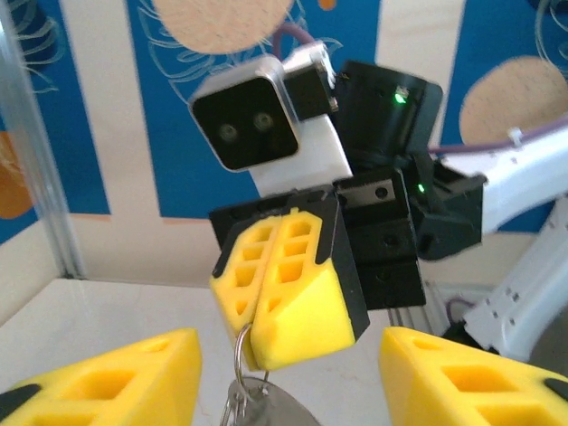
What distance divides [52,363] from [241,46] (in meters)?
0.605

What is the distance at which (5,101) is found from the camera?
2.121 ft

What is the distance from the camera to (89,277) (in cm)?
84.4

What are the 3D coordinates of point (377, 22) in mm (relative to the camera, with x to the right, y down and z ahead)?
(149, -303, 561)

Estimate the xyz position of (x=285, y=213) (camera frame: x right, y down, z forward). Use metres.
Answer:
(0.001, 0.000, 0.160)

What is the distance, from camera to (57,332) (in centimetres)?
63.1

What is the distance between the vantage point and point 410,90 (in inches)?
8.60

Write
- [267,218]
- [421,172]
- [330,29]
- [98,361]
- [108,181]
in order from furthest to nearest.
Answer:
[108,181]
[330,29]
[421,172]
[267,218]
[98,361]

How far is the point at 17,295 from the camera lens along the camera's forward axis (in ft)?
2.279

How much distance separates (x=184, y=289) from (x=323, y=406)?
37.3 centimetres

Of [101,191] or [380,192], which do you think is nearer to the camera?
[380,192]

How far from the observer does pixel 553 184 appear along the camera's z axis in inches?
11.90

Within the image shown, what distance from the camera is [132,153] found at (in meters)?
0.702

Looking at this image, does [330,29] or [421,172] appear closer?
[421,172]

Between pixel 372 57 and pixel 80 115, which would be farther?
pixel 80 115

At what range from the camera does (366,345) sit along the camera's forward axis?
0.601 metres

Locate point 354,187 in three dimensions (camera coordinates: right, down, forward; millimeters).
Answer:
(35, -13, 176)

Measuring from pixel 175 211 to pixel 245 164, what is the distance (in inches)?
24.02

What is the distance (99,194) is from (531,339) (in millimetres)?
777

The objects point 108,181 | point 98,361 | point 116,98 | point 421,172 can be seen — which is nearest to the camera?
point 98,361

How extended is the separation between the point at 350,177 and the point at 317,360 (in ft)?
1.540

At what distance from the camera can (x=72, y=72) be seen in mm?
645

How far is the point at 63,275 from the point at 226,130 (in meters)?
0.829
